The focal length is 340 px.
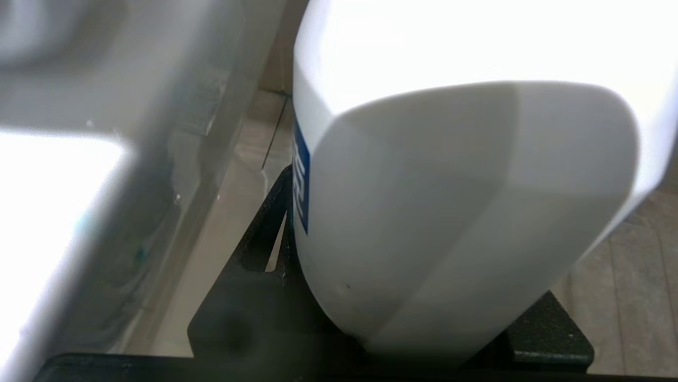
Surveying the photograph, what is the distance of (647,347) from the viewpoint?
435 mm

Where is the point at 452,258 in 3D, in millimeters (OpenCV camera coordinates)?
(15, 9, 47)

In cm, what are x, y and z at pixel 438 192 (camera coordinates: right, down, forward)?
(1.2, 0.0, 4.2)

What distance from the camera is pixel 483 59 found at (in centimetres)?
4.0

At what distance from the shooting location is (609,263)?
47.8 cm

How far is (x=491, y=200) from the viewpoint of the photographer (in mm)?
42

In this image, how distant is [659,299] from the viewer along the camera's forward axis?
465mm

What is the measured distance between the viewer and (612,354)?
16.78 inches

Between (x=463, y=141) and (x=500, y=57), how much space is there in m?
0.011

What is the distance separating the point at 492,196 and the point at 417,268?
15mm

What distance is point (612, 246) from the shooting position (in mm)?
492

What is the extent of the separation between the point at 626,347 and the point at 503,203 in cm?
56.2

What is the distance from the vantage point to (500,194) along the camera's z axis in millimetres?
42

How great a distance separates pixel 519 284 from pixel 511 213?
1.4 cm

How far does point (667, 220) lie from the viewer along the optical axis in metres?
0.524

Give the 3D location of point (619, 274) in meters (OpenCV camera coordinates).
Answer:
(0.397, 0.119, 0.473)
